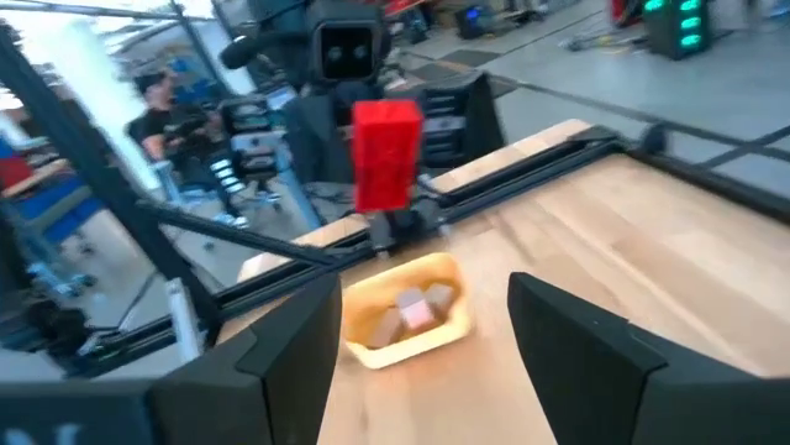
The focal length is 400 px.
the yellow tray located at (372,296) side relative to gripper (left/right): Left
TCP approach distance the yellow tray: 14 inches
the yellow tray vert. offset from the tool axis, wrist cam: Down 8 inches
